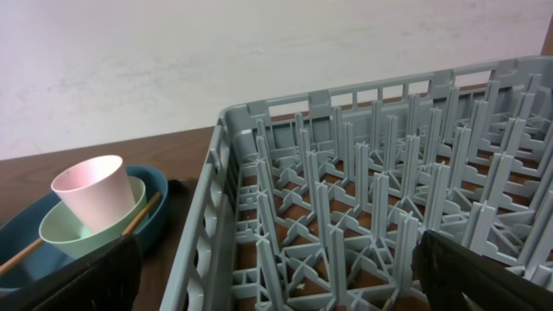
Question: Annotating this image, I draw a line starting at the wooden chopstick at pixel 131,225 and ending at the gripper. Does it head right or left?
Answer: Right

Question: Suppose the image is cut in two down the middle and only the left piece is saved. Is the wooden chopstick at pixel 131,225 in the saved piece?
Answer: Yes

